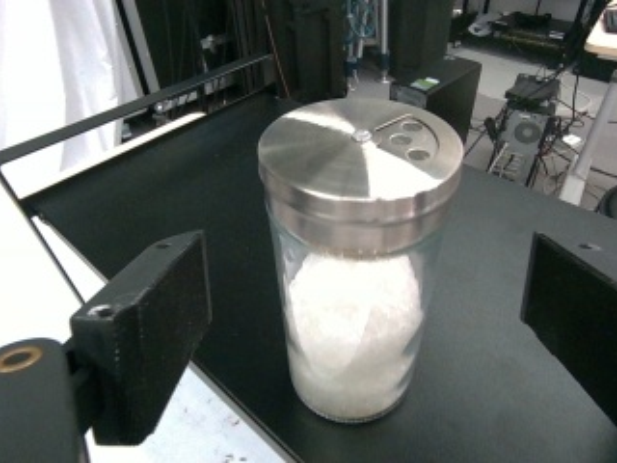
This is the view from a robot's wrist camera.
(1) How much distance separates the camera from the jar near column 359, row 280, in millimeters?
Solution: 101 millimeters
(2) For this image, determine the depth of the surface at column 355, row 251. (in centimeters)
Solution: 9.4 centimeters
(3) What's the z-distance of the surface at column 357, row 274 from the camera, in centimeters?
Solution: 9.9 centimeters
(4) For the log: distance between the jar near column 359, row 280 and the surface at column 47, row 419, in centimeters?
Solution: 6.8 centimeters
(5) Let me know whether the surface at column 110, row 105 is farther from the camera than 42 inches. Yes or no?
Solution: yes
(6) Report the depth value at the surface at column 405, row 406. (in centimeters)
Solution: 15.2 centimeters
